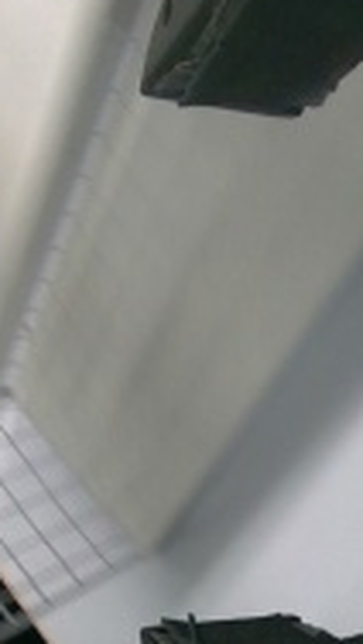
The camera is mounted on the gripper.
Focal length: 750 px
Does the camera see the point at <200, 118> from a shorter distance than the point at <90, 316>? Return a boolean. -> true
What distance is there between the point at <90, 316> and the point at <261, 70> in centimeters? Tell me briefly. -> It comes to 38.0cm.
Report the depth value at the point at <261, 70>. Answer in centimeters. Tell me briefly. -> I'd estimate 9.4cm.
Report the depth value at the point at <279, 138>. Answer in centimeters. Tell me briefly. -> Close to 35.5cm.
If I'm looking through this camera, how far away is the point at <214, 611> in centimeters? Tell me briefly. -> Roughly 45.6cm from the viewpoint.
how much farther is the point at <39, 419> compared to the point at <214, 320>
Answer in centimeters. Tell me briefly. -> That's about 12.0cm.
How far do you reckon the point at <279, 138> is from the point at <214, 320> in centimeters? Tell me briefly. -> Somewhere around 9.9cm.
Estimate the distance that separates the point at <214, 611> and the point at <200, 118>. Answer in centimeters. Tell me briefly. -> ~29.2cm
